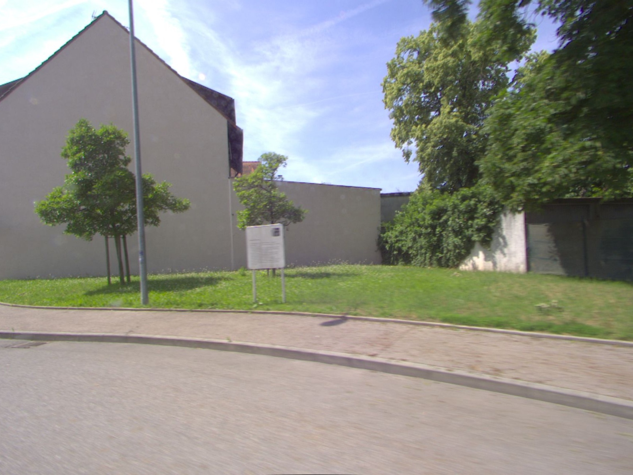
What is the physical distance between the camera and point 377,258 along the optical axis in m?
21.0

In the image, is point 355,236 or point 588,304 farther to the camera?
point 355,236

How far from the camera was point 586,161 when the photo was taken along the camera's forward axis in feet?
26.3

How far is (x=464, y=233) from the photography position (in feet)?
47.7

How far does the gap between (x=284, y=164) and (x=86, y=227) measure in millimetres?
6532

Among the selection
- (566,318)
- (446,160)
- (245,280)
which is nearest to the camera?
(566,318)

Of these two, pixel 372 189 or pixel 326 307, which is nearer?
pixel 326 307

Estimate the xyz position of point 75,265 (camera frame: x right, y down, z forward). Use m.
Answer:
(-10.79, 1.18, 17.25)

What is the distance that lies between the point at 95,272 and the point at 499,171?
16.7 metres

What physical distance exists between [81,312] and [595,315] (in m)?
9.95

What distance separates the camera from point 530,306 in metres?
6.52

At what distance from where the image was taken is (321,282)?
1039 centimetres

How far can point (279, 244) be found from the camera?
8.41 metres

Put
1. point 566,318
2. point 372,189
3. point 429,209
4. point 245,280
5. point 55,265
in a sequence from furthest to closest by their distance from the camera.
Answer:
1. point 372,189
2. point 55,265
3. point 429,209
4. point 245,280
5. point 566,318

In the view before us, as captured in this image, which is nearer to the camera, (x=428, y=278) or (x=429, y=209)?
(x=428, y=278)

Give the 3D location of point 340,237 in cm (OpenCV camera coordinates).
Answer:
(125, -1, 2023)

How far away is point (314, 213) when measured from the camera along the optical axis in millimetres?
19739

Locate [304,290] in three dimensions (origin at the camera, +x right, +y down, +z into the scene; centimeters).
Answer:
(-30, 124, 948)

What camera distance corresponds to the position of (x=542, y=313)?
612 cm

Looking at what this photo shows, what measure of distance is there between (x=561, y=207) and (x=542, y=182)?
16.1ft

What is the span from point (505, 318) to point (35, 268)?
18810mm

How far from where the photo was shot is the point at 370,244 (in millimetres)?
20805

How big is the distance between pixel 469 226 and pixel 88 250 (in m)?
16.2
